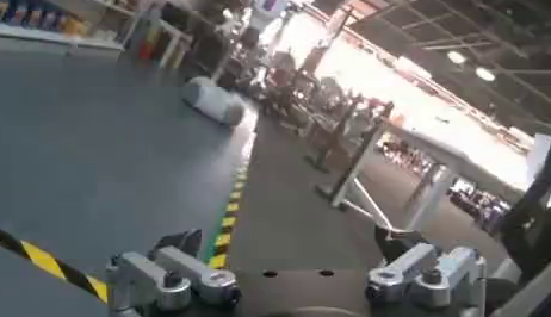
Does this frame include the floor? Answer: yes
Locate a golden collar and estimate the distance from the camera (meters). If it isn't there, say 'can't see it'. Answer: can't see it
